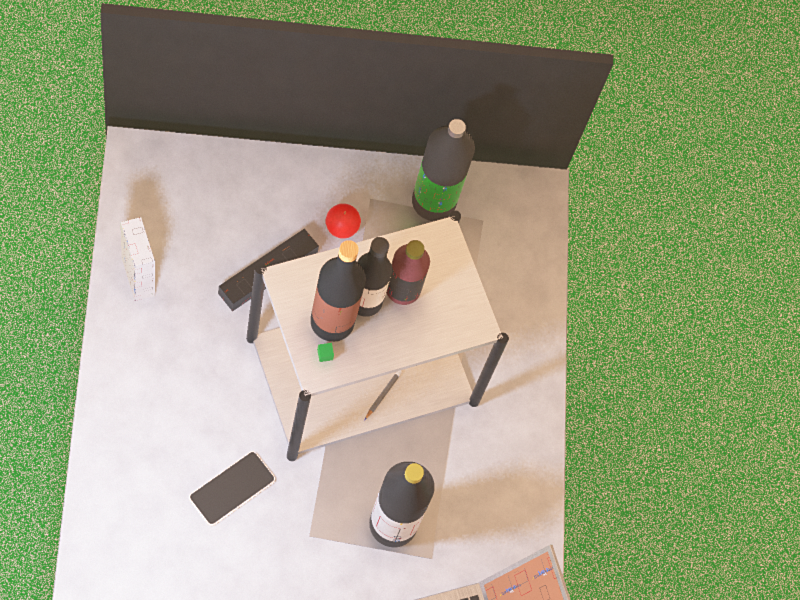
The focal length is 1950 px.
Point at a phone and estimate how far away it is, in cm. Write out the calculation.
Pixel: (231, 488)
Opposite edges: (198, 512), (265, 464)
Apparent size = √((265 − 198)² + (512 − 464)²) = 82 px
Actual size ≈ 15.0 cm
Distance = focal length × actual size ÷ apparent size = 1950 × 15.0 ÷ 82 = 356.7 cm
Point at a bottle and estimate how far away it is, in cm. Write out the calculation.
Pixel: (408, 273)
Opposite edges: (392, 266), (425, 277)
Apparent size = √((425 − 392)² + (277 − 266)²) = 35 px
Actual size ≈ 5.8 cm
Distance = focal length × actual size ÷ apparent size = 1950 × 5.8 ÷ 35 = 323.1 cm
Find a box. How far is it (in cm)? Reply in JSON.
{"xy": [285, 251], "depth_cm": 367.9}
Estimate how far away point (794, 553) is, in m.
4.437
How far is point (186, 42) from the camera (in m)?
3.548
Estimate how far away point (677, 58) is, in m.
4.905
